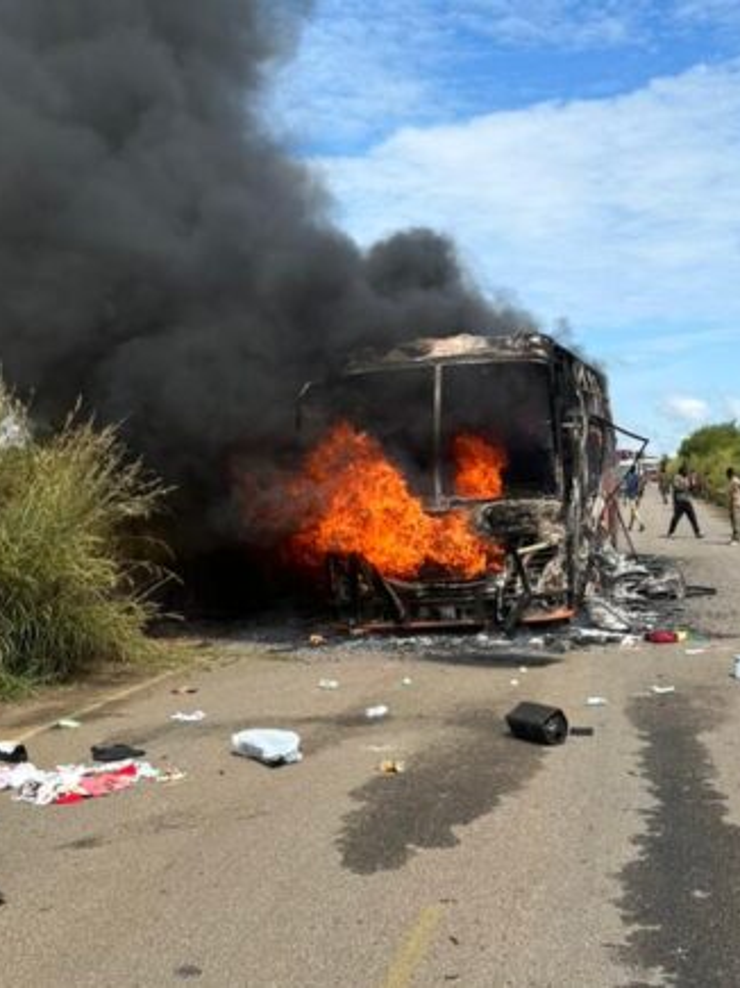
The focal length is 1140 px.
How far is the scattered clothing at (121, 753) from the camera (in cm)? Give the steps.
Edge pixels: (91, 757), (145, 750)
Physical size ≈ 30.8 cm
Size in pixels = √((145 − 91)² + (757 − 750)²) = 54 px
Distance = focal length × physical size / size in pixels = 1140 × 30.8 / 54 = 650.2 cm
